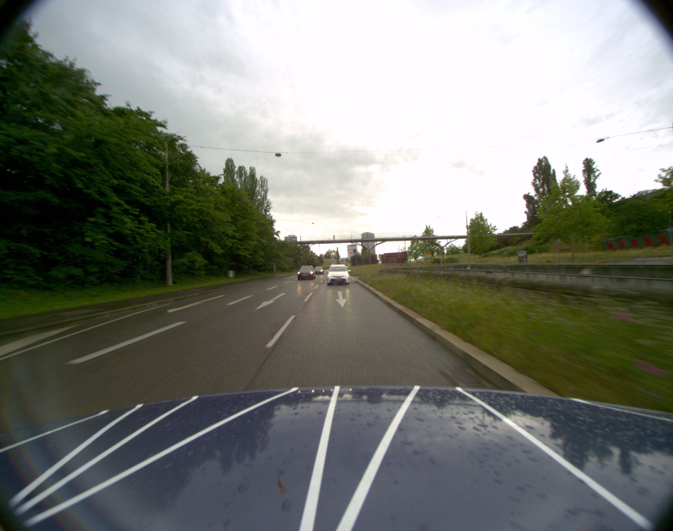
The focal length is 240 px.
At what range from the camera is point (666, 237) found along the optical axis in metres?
31.9

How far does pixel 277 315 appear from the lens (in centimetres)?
814

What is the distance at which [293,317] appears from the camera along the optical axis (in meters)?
7.80

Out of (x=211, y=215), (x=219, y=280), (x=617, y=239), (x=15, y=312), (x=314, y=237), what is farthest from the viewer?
(x=314, y=237)

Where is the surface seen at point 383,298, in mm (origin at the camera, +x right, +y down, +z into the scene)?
(1856, 1243, 9681)

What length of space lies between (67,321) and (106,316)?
104 centimetres

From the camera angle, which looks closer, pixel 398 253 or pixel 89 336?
pixel 89 336

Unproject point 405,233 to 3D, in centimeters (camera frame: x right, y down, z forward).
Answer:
(1903, -985, 6659)

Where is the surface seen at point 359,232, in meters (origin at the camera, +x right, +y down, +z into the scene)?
(5.97, -9.66, 63.30)

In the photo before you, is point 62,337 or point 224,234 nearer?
point 62,337

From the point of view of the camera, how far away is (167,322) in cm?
758

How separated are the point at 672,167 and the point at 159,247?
43471mm

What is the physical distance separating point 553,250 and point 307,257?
6086 centimetres

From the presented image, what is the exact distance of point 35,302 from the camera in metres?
10.4

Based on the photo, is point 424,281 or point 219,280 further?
point 219,280

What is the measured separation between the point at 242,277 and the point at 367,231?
39.3 m

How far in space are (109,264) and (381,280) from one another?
52.1 feet

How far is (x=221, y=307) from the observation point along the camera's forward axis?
10196 millimetres

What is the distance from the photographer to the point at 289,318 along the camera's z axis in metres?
7.66

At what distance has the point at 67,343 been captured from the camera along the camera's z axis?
18.5ft

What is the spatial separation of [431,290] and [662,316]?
5386mm

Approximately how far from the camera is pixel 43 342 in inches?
229

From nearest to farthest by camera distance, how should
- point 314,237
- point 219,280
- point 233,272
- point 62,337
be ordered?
point 62,337, point 219,280, point 233,272, point 314,237
